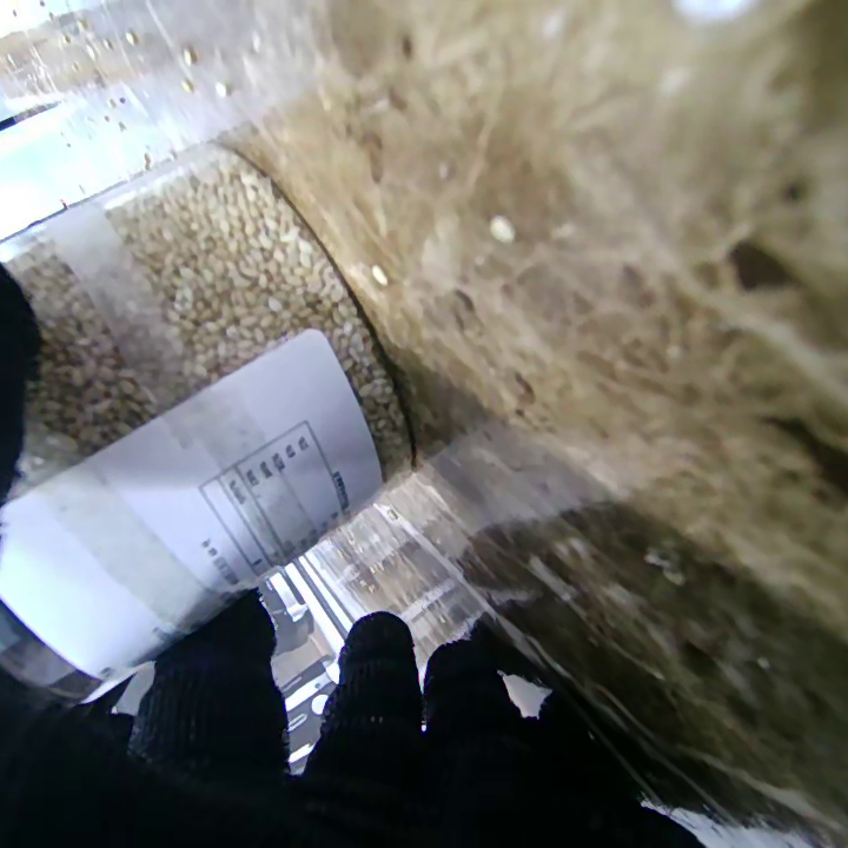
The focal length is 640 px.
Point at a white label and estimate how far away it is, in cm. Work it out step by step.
Position in the image: (161, 528)
Edge pixels: (18, 615), (361, 416)
Span in the image = sqrt((361 - 18)^2 + (615 - 416)^2) = 397 px
Physical span ≈ 5.9 cm
Distance = focal length * physical span / span in the image = 640 * 5.9 / 397 = 9.5 cm
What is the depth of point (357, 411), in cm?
10.6
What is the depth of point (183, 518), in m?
0.098
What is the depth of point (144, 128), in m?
0.158
